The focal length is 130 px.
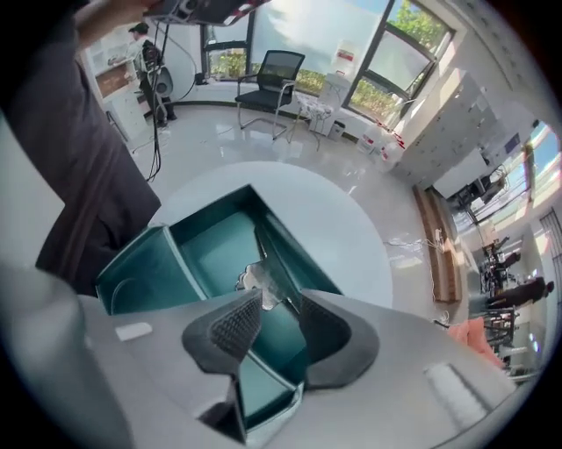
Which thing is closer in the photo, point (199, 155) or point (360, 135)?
point (199, 155)

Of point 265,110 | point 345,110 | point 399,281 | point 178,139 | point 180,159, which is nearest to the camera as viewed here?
point 399,281

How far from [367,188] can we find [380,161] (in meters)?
0.661

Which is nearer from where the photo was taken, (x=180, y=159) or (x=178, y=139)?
(x=180, y=159)

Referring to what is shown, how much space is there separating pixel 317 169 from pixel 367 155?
1140mm

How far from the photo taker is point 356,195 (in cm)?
128.8

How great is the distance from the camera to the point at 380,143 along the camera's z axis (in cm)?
149.5

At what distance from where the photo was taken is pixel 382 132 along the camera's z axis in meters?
1.370

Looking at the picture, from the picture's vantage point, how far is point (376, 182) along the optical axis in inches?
57.64

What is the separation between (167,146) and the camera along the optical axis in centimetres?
123.5

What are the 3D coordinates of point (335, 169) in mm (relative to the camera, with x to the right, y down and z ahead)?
(635, -657, 1422)

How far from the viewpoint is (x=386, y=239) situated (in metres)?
1.102

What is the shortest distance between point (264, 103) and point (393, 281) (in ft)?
6.922

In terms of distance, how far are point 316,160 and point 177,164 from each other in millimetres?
1562

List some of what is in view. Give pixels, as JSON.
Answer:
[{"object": "open teal container", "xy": [210, 251]}, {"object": "table", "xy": [348, 229]}, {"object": "red-and-white sign", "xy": [344, 53]}, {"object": "black chair", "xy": [271, 74]}]

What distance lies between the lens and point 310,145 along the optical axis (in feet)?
5.149

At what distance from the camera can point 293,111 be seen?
5.712 feet

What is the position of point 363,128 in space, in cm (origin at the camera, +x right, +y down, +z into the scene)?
(125.7, -150.2, 158.1)
